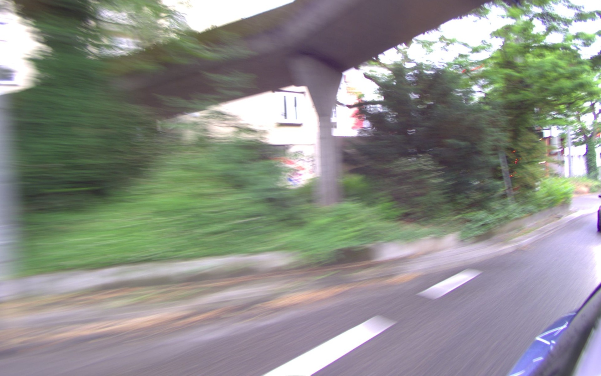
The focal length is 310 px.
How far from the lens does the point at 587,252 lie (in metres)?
6.61

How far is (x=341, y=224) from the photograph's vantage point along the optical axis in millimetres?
5449

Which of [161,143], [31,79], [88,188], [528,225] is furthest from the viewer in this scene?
[528,225]

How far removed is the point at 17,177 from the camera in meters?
4.02

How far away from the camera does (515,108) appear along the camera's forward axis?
39.1ft

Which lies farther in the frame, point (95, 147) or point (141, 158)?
point (141, 158)

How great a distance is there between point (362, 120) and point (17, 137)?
26.2ft

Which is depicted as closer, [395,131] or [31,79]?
[31,79]

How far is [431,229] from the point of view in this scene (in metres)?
6.52

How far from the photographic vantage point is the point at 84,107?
4370 mm

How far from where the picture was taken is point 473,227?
7.37 meters

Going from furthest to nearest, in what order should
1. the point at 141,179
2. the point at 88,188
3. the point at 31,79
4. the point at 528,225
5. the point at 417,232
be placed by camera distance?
the point at 528,225
the point at 417,232
the point at 141,179
the point at 88,188
the point at 31,79

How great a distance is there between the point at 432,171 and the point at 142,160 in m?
7.11

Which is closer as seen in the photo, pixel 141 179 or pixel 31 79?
pixel 31 79

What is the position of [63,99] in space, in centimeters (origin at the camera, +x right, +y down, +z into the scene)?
(-336, -118, 449)

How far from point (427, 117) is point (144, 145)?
8.40 m

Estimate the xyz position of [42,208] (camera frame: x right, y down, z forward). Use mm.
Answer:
(-3614, 326, 4414)

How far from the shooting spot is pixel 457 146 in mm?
7892

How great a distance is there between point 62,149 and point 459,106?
8758mm

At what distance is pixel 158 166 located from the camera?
19.2 ft

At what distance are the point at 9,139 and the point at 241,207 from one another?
133 inches

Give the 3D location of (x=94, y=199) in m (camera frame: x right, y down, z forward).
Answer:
(-3.06, 0.22, 4.72)

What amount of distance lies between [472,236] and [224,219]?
572 cm
